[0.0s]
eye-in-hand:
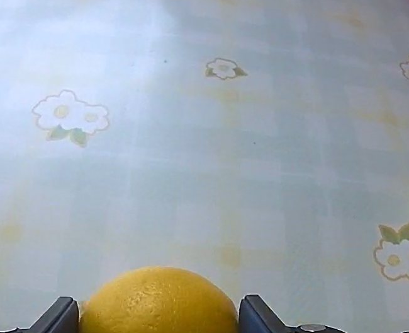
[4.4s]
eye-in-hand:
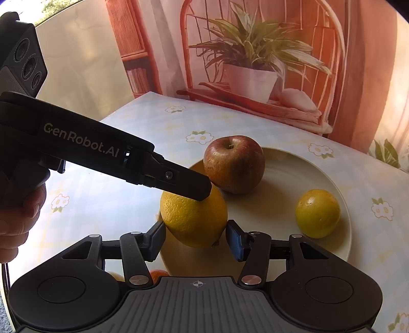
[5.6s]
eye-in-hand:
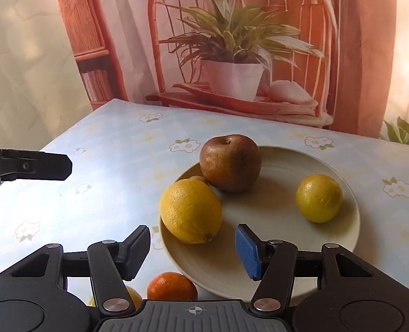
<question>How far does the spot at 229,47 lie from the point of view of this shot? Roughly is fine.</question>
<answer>19 in</answer>
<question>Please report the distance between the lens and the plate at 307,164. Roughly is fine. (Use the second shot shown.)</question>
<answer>8 in</answer>
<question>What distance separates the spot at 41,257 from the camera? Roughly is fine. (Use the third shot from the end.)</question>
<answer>8 in</answer>
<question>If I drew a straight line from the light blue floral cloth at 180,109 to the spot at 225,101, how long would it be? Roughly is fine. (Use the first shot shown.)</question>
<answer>1 in</answer>
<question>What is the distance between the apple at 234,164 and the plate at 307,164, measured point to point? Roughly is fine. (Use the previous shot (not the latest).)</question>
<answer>4 in</answer>
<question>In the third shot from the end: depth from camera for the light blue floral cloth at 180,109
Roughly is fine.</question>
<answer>11 in</answer>
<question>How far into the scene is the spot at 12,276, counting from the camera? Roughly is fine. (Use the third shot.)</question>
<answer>2 in</answer>
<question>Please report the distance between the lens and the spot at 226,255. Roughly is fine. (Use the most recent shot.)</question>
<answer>9 in</answer>
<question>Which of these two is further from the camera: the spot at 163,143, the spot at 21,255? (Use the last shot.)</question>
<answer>the spot at 163,143</answer>
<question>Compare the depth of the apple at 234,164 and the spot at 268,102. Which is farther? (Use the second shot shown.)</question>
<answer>the spot at 268,102</answer>
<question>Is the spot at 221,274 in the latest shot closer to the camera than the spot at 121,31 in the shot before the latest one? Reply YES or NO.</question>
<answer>YES</answer>
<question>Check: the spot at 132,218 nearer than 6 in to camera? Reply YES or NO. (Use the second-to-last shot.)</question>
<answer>NO</answer>
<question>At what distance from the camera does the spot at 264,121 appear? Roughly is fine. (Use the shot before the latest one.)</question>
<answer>13 in</answer>
